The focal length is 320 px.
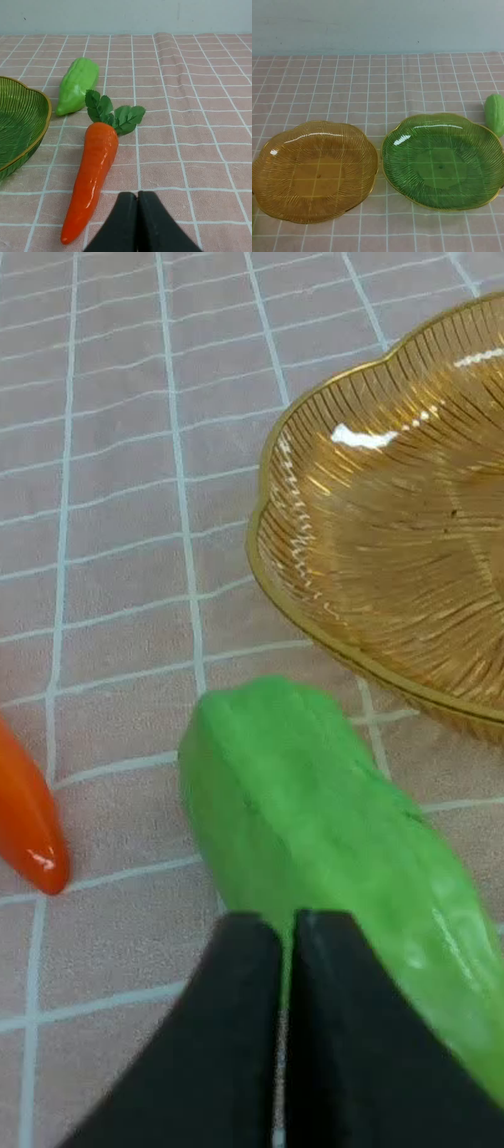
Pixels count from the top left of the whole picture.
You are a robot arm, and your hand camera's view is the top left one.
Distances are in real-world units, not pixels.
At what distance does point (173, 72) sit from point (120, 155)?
0.818 ft

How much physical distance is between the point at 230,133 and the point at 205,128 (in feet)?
0.104

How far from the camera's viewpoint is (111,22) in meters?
0.720

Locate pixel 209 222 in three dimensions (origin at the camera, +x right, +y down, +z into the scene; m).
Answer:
(0.076, 0.088, 0.292)

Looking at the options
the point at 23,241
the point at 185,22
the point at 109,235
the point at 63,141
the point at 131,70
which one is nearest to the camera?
the point at 109,235

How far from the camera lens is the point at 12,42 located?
2.245 ft

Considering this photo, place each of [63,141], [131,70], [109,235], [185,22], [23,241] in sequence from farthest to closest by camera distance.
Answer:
1. [185,22]
2. [131,70]
3. [63,141]
4. [23,241]
5. [109,235]

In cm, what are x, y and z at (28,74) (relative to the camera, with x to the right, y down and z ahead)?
(-16.7, -8.8, 55.4)

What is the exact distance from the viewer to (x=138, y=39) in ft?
2.312

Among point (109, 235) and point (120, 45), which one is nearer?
point (109, 235)

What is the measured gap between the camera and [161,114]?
448 mm

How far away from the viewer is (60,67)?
58.1 centimetres

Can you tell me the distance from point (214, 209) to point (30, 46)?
0.515 m

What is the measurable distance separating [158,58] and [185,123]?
22.7 cm

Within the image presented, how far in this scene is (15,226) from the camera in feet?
0.941

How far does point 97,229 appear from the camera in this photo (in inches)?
11.18

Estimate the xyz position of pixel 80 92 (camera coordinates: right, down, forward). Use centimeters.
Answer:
(-6.3, -4.6, 44.1)

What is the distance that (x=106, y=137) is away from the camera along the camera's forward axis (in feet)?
1.132

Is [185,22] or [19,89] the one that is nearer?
[19,89]

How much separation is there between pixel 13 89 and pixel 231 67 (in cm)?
37.5

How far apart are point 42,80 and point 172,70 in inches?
8.87

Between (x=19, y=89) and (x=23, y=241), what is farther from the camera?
(x=19, y=89)

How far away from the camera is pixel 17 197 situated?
317 millimetres
